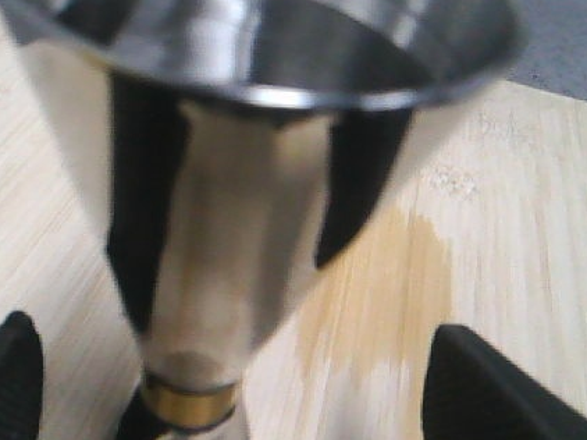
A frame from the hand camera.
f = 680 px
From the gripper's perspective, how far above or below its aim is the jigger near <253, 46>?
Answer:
5.6cm up
